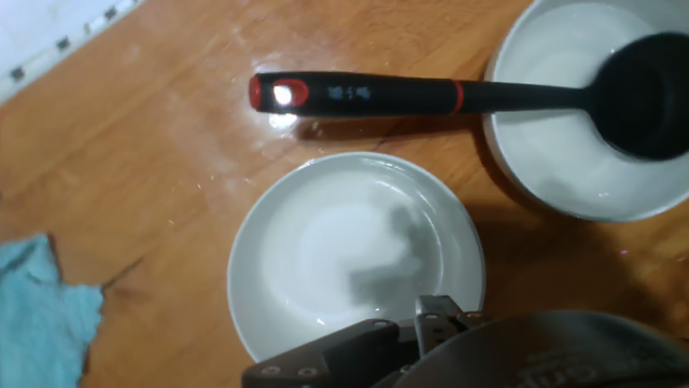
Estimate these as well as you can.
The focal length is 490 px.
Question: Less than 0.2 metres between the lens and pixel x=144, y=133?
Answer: no

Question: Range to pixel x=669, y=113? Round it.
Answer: 0.39 metres

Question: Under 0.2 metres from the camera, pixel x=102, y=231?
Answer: no

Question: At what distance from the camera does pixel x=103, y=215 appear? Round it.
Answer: 0.41 metres

